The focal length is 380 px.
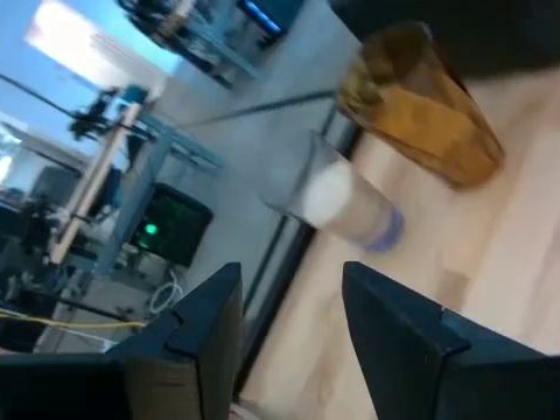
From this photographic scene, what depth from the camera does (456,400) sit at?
0.056m

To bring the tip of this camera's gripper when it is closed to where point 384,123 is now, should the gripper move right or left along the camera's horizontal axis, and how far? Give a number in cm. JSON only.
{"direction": "right", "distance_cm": 8.2}

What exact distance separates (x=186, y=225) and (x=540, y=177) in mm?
2728

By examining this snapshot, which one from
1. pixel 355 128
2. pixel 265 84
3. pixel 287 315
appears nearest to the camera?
pixel 287 315

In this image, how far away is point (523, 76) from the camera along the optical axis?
0.409 metres

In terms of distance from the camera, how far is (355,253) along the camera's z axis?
471mm

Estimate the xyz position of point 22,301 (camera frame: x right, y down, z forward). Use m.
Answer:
(-1.932, 0.688, 2.692)

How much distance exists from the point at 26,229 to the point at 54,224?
242 mm

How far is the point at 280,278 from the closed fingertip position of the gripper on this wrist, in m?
0.429

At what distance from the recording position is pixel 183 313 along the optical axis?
0.235 feet

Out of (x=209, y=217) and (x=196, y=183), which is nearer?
(x=209, y=217)

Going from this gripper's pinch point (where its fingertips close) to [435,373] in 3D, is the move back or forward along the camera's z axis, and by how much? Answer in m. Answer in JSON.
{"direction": "back", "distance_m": 0.048}

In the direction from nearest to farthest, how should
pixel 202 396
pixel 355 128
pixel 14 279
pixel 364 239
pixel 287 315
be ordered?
pixel 202 396
pixel 364 239
pixel 287 315
pixel 355 128
pixel 14 279

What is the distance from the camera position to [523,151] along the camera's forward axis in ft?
1.225

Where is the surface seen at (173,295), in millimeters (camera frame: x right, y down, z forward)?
(-817, 655, 2828)

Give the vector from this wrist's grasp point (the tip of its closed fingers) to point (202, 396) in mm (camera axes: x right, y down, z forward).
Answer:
(-16, 10, -50)

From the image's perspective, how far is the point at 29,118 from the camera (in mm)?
3449

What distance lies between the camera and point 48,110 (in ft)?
11.542

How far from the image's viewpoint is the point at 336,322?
0.445 m

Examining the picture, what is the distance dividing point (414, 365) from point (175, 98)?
4854mm

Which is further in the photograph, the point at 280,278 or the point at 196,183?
the point at 196,183

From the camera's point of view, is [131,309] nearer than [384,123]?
No

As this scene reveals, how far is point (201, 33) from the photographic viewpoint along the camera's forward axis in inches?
133.37

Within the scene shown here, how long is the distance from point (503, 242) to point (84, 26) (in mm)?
4440

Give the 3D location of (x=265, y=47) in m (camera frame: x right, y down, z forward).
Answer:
(-0.150, -1.611, 3.741)

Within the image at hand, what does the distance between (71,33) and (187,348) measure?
4.546 m

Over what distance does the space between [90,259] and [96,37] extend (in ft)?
7.730
